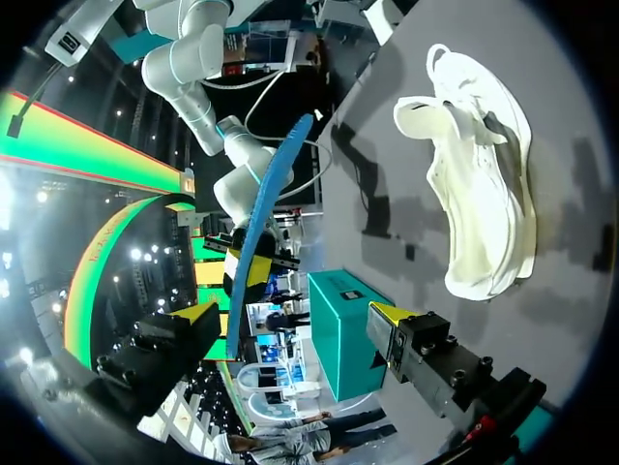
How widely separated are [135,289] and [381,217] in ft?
18.977

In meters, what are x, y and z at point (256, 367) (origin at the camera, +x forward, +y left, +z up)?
(5.390, 1.422, -4.388)

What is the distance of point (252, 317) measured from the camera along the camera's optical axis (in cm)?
656.2

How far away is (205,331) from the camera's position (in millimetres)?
87

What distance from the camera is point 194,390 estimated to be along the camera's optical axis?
5.158 m

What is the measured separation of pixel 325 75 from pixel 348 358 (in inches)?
142.60

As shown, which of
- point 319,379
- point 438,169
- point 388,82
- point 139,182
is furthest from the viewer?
point 319,379

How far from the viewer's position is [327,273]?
2.378 feet

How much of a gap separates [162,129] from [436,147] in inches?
277.23

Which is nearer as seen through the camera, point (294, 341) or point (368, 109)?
point (368, 109)

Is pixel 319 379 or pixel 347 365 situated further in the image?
pixel 319 379

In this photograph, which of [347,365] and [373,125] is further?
[373,125]

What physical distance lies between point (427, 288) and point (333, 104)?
2974mm

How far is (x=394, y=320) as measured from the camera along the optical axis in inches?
3.08

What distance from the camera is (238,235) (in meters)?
0.281

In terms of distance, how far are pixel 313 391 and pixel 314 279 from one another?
5958mm

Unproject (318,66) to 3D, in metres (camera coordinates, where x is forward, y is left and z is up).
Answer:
(2.565, -0.288, 2.702)

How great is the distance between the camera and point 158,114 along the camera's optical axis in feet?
14.117

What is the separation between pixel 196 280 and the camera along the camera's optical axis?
665.4 centimetres

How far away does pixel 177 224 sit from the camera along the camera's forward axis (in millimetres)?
6088

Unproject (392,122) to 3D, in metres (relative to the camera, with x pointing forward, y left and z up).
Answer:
(0.368, -0.197, 0.234)

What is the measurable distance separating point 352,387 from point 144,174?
213.65 inches

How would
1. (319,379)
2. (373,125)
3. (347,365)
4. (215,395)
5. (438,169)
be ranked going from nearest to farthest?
(438,169) → (347,365) → (373,125) → (319,379) → (215,395)
